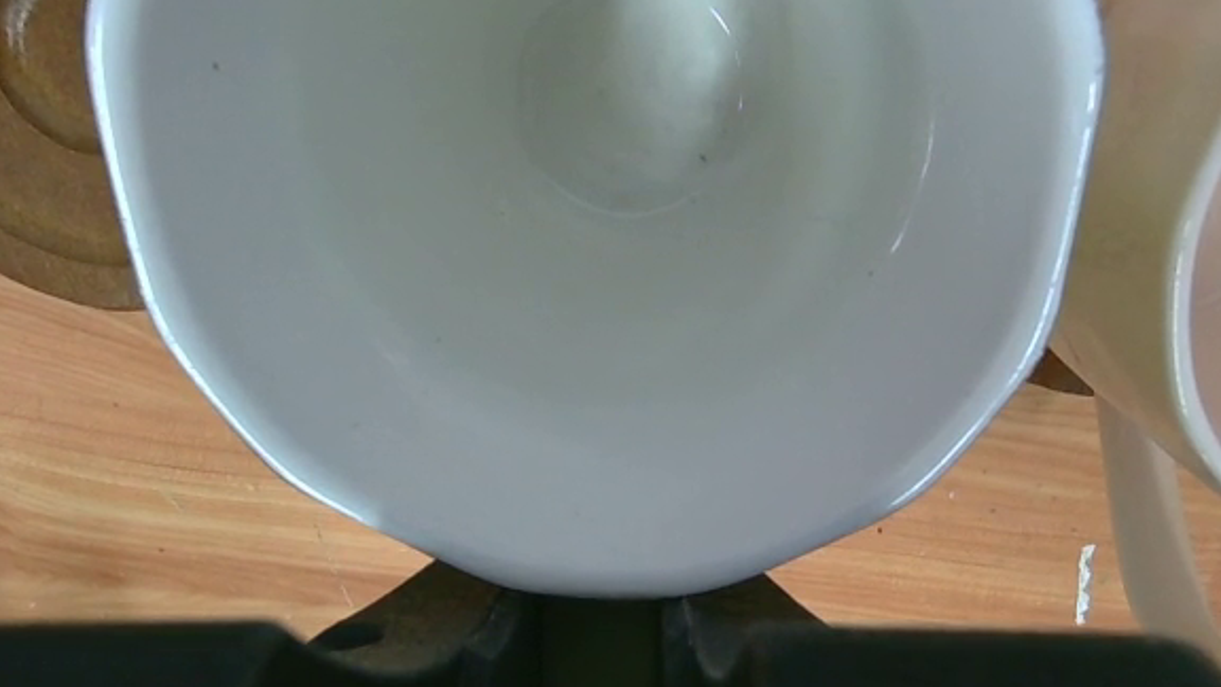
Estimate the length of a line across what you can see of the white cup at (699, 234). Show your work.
Actual size ≈ 8.3 cm
Opposite edges: (128, 234), (1069, 234)
Apparent size = 1069 − 128 = 941 px
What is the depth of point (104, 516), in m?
0.23
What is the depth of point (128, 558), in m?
0.23
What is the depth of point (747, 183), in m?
0.11
